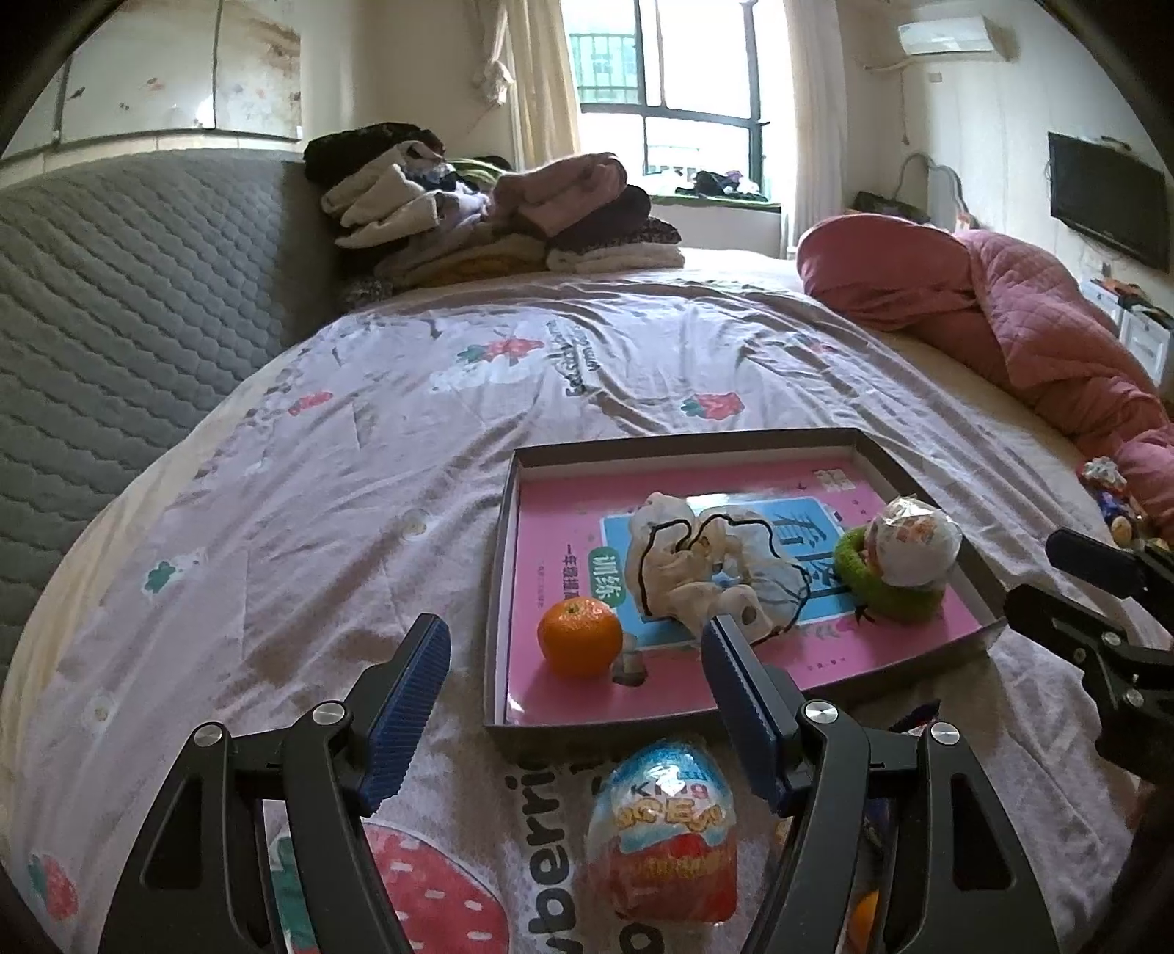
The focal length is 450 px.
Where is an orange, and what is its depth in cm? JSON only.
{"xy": [580, 634], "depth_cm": 20.3}
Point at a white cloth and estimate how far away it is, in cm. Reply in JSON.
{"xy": [642, 253], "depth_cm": 109.0}
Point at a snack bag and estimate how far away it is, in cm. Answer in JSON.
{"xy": [662, 842], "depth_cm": 11.2}
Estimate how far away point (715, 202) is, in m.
2.323
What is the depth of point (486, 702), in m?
0.177
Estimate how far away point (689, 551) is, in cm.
22.3
